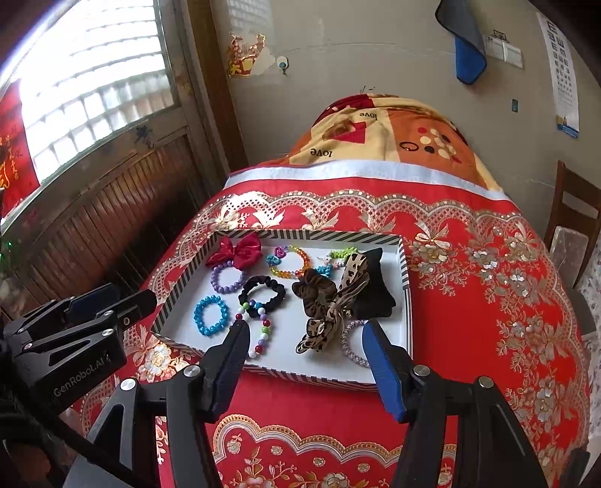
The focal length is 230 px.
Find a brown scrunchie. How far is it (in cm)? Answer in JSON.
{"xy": [307, 288], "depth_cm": 30.0}
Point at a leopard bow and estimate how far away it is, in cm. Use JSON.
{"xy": [355, 278], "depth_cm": 26.2}
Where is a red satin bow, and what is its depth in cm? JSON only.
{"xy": [245, 255], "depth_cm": 36.9}
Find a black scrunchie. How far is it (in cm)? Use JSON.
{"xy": [253, 282], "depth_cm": 33.2}
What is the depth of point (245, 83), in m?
0.61
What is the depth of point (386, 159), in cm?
44.3
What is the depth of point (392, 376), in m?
0.07
